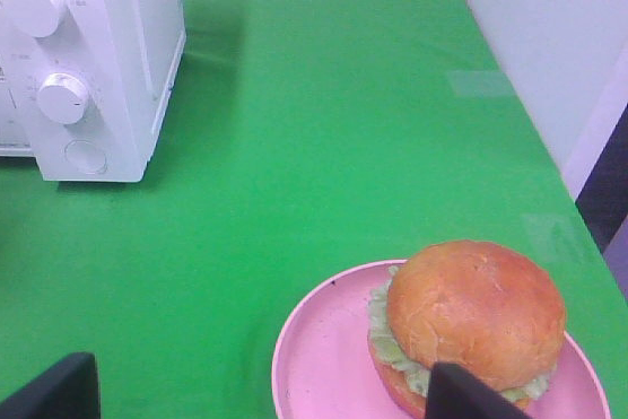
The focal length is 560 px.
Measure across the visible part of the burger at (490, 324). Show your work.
Actual size: about 11.2 cm
Opposite edges: (369, 339), (566, 315)
Apparent size = sqrt((566 - 369)^2 + (339 - 315)^2) = 198 px
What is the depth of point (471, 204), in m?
0.506
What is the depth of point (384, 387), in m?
0.379
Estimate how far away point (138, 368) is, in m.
0.396
